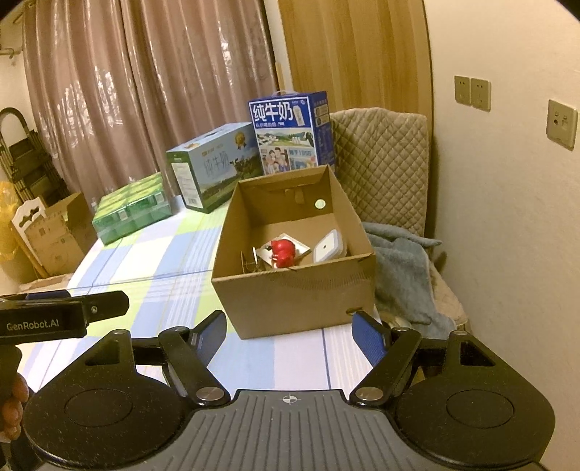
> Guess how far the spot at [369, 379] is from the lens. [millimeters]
Estimated at 63 mm.
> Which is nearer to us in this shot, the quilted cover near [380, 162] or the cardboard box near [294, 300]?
The cardboard box is closest.
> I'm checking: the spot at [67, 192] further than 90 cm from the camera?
yep
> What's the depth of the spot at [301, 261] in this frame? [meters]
Its depth is about 0.537 m.
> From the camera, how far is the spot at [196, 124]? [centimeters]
Its depth is about 154.5 cm.
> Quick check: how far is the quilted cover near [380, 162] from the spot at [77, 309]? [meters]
0.903 m or so.
